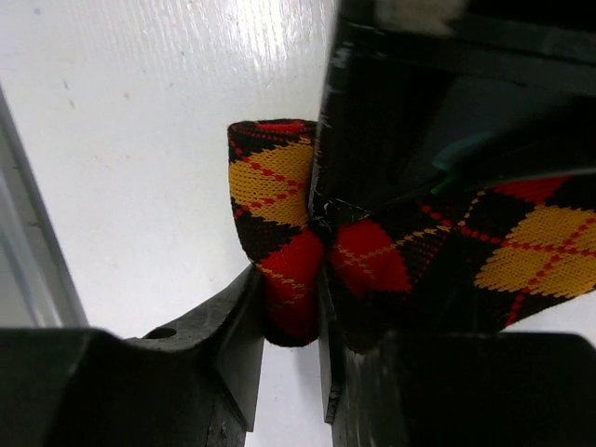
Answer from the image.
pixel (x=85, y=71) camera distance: 15.4 cm
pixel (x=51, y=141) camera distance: 16.7 cm
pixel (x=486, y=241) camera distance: 12.7 cm
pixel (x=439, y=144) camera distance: 9.4 cm
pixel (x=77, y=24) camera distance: 14.8 cm
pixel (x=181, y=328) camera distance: 7.9 cm
